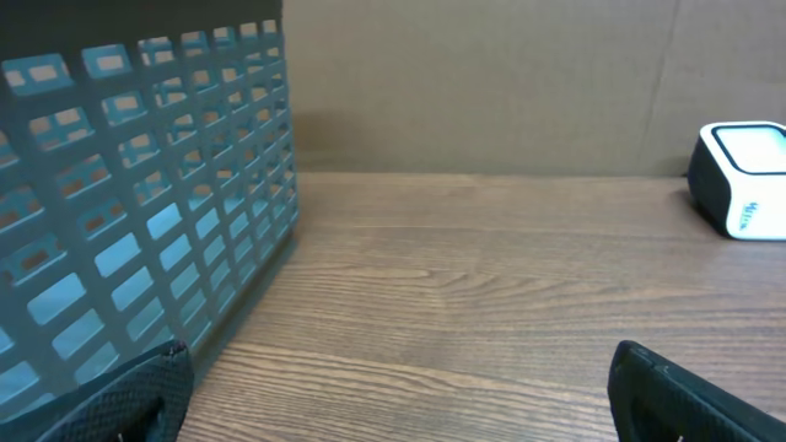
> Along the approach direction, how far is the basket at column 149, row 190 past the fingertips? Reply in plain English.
Looks like 153 millimeters.
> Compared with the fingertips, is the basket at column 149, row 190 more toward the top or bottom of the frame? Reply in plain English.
The basket at column 149, row 190 is nearer the top of the frame than the fingertips.
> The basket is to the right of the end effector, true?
No.
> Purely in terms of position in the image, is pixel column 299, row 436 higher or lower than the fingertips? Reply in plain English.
In the image, pixel column 299, row 436 appears lower than the fingertips.
